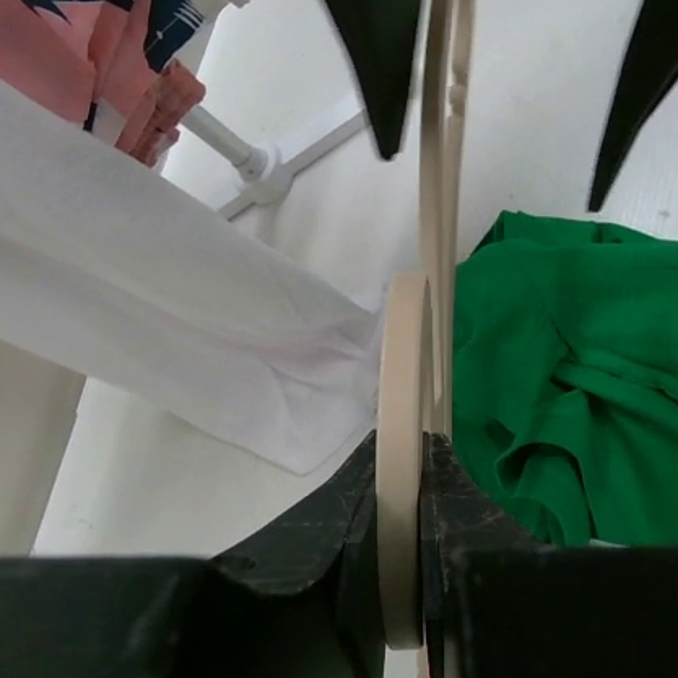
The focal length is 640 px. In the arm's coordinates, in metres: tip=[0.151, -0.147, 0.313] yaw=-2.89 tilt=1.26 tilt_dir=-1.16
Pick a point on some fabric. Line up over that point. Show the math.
Fabric: at (47, 243)
Spot straight below the gripper: (630, 532)
Gap right in the image ≈ -0.270 m
Gap up in the image ≈ 0.160 m
Image right, in the arm's axes = (cos(yaw), sin(yaw)) = (cos(-2.89), sin(-2.89)) = (-0.969, -0.249)
Image up, in the arm's axes = (-sin(yaw), cos(yaw)) = (0.249, -0.969)
Move = gap right × image right + gap up × image up = -0.270 × (-0.969, -0.249) + 0.160 × (0.249, -0.969) = (0.301, -0.088) m
New position = tip + move = (0.151, -0.147) + (0.301, -0.088) = (0.452, -0.235) m
Length of the move = √(0.301² + (-0.088)²) = 0.314 m
Lined up already (within 0.02 m)? 0.314 ≥ 0.02, so no
